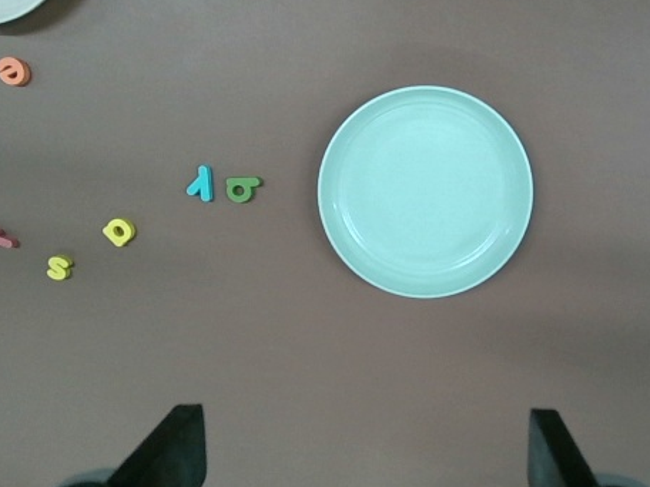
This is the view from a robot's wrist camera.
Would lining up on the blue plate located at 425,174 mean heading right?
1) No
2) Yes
2) Yes

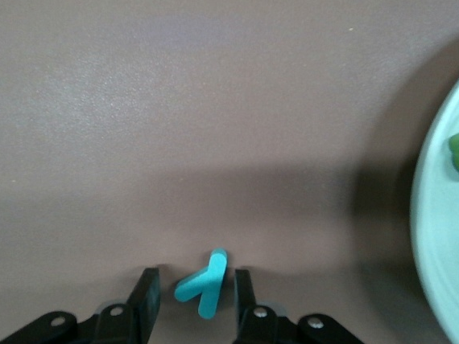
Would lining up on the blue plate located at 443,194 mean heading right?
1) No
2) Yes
2) Yes

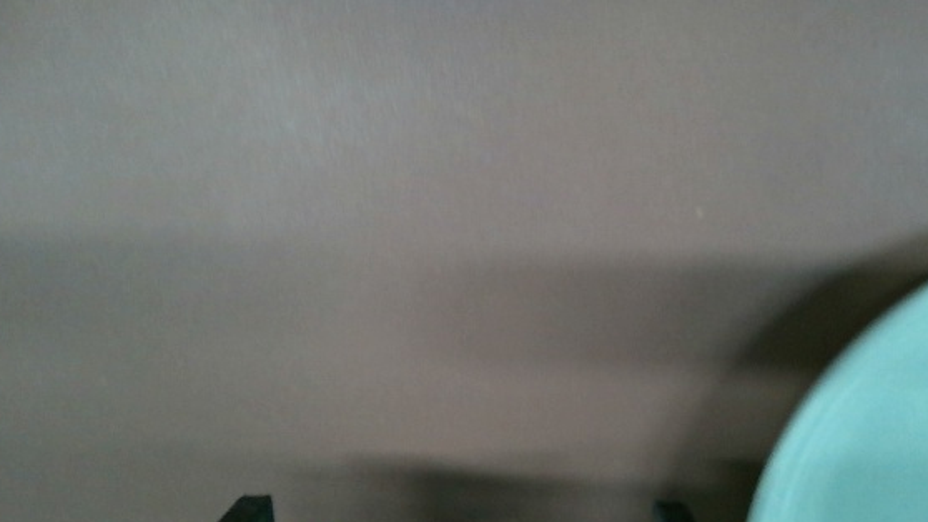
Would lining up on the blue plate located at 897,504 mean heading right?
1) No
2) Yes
2) Yes

